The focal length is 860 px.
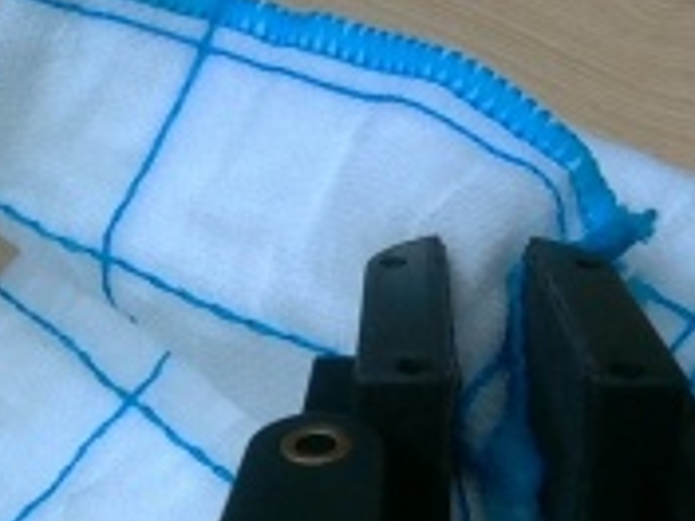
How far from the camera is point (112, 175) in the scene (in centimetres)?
12.5

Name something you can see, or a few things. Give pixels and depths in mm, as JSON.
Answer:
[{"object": "cloth", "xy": [234, 175], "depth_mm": 114}]

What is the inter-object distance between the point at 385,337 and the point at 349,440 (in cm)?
1.2

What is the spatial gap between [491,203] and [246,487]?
0.05 m

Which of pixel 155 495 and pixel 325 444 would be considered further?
pixel 155 495

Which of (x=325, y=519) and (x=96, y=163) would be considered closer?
(x=325, y=519)

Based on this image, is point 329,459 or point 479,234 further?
point 479,234

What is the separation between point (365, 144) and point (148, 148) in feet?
0.11

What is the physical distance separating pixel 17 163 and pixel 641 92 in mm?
127

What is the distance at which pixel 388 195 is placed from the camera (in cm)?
10.1

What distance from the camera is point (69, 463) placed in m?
0.16

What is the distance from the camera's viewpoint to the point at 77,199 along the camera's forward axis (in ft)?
0.42

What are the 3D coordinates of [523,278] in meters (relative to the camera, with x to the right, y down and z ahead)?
(0.020, 0.002, 0.098)

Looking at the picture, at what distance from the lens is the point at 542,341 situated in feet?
0.29

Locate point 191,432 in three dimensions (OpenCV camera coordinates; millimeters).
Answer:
(-27, 30, 153)

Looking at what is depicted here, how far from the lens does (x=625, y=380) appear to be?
7.2 cm

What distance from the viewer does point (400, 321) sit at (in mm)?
83

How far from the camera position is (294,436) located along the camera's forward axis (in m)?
0.07
